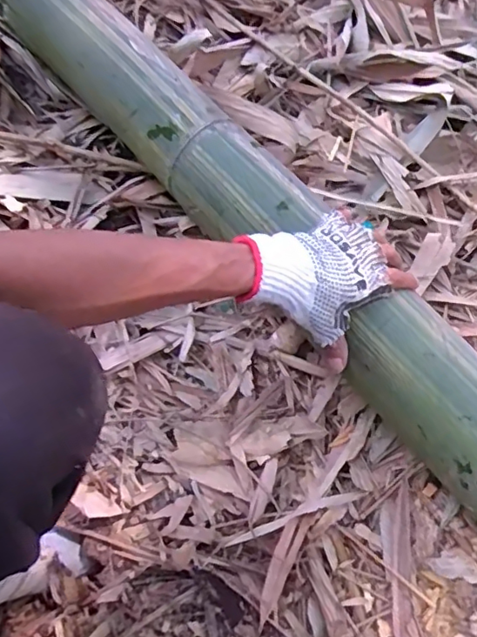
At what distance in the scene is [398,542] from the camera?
22.11 inches

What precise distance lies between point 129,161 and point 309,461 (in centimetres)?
43.4

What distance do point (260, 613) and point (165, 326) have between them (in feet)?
1.042

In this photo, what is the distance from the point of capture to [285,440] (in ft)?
1.976

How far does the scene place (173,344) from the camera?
2.158ft

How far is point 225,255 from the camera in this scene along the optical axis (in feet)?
1.440

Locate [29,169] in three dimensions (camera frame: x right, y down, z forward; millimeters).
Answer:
(-246, -182, 716)

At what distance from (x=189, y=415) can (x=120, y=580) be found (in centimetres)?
17.3

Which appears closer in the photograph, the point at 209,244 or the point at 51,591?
the point at 209,244

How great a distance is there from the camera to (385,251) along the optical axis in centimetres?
51.4

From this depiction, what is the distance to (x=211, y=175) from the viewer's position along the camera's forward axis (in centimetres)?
58.5

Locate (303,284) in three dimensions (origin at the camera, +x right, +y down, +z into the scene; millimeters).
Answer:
(57, -29, 461)

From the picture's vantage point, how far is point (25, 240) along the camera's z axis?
358mm

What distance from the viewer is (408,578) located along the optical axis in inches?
21.57

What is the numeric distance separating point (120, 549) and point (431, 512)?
321 millimetres

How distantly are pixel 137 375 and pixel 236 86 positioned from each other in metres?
0.407

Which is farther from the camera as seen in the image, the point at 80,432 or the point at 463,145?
the point at 463,145

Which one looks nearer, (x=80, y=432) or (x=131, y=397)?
(x=80, y=432)

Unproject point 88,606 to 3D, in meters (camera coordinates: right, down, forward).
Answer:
(-0.145, 0.290, 0.600)

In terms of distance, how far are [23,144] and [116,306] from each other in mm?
415

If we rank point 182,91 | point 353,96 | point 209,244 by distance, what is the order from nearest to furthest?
point 209,244 < point 182,91 < point 353,96

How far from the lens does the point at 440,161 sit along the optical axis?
2.255 feet

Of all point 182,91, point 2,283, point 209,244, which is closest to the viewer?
point 2,283
